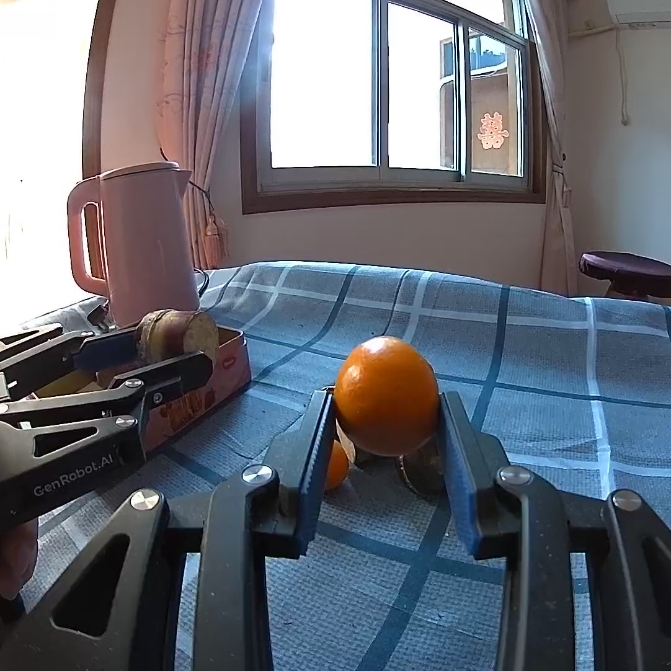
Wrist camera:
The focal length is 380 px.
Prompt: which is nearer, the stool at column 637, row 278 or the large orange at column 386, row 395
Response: The large orange

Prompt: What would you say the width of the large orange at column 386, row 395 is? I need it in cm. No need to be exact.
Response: 3 cm

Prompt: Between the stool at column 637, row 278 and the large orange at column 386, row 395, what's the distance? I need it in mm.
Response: 2005 mm

